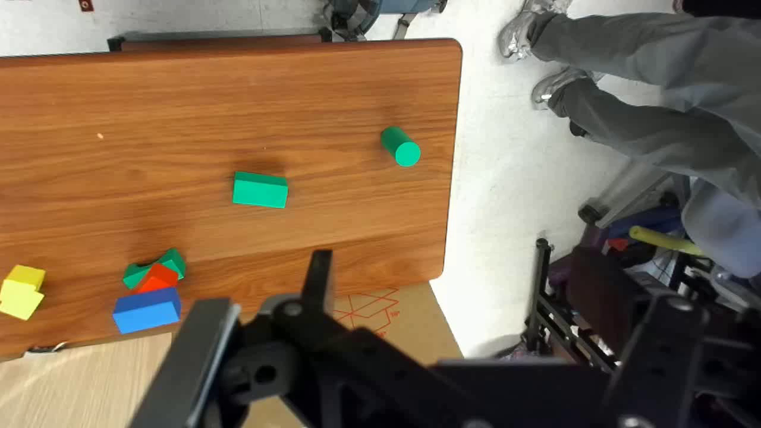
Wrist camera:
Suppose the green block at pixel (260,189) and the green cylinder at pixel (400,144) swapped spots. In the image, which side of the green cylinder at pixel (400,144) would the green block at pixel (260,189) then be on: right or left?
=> right
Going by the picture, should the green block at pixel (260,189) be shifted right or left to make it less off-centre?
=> right
